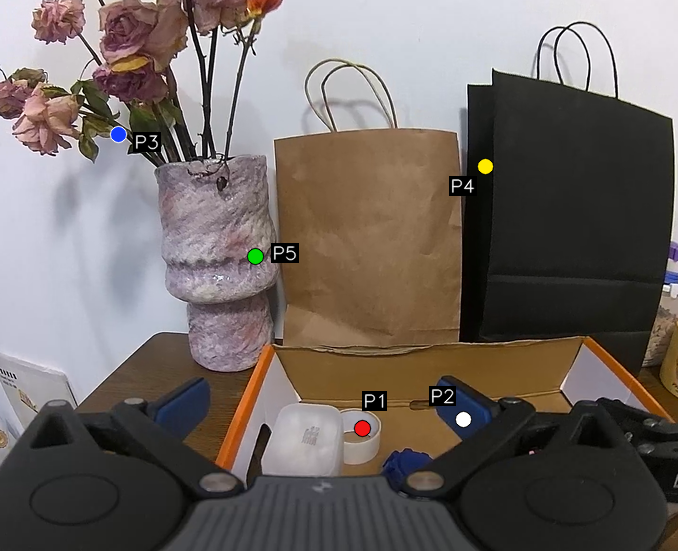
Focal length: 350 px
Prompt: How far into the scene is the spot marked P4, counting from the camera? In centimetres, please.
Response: 31.5 cm.

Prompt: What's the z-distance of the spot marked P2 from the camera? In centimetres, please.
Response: 10.9 cm.

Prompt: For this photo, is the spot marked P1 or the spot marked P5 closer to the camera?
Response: The spot marked P1.

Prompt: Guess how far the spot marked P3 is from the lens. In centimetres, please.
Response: 29.4 cm.

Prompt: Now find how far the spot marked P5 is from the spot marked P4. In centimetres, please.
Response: 25.0 cm.

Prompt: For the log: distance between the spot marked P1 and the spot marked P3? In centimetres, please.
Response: 37.1 cm.

